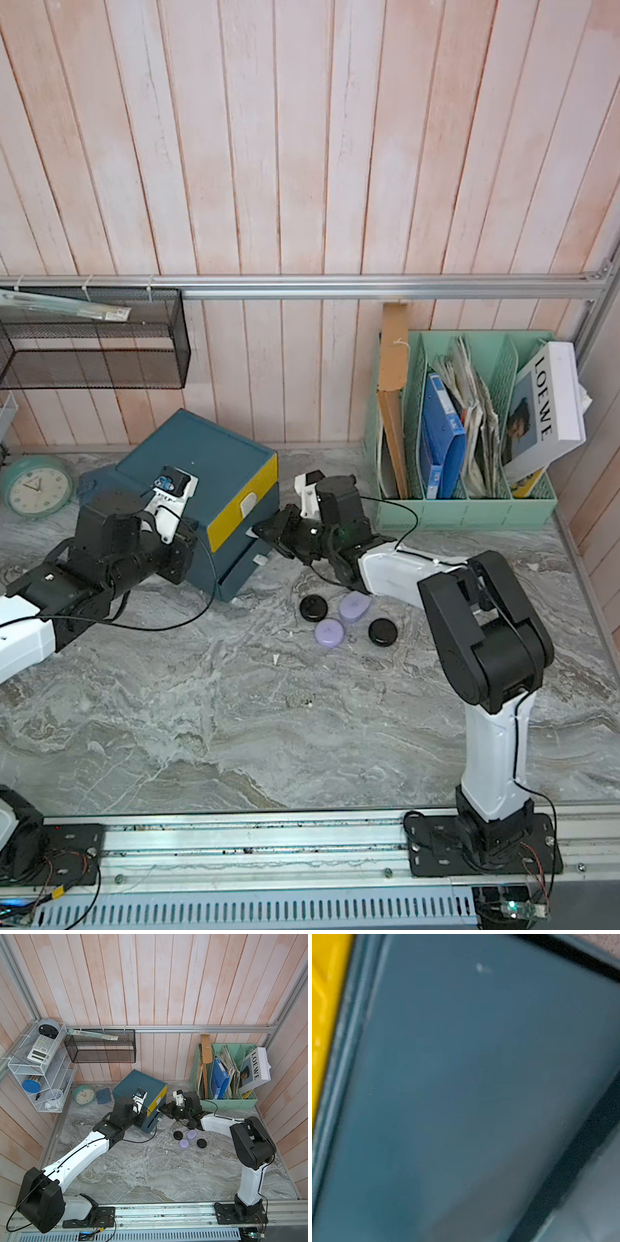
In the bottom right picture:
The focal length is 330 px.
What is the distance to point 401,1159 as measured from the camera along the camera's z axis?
0.07 meters

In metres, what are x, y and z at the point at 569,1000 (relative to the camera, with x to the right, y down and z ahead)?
(0.022, -0.017, 0.074)

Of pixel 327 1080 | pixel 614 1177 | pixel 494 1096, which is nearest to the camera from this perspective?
pixel 327 1080

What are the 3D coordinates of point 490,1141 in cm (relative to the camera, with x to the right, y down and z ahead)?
(0.6, 1.3, 8.7)

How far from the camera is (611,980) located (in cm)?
8.0

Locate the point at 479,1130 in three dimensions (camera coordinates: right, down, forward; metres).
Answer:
(0.003, 0.010, 0.083)

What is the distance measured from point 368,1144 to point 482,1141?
1.18 inches

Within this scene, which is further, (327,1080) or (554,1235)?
(554,1235)

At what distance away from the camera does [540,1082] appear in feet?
0.28

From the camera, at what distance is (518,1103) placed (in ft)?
0.28

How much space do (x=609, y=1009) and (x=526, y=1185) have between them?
5.5cm

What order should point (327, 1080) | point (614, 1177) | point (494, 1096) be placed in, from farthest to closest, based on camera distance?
point (614, 1177), point (494, 1096), point (327, 1080)

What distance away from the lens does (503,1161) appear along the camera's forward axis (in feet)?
0.31

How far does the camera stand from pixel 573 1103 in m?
0.10

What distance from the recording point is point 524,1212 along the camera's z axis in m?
0.12

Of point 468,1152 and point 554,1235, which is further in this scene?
point 554,1235

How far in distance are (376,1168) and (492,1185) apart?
0.04m

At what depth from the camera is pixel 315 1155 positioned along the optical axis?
0.07 metres

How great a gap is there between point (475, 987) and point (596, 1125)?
63mm

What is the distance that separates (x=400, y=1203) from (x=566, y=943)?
0.07m

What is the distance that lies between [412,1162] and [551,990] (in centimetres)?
4.6

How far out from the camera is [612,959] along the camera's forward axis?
0.254ft
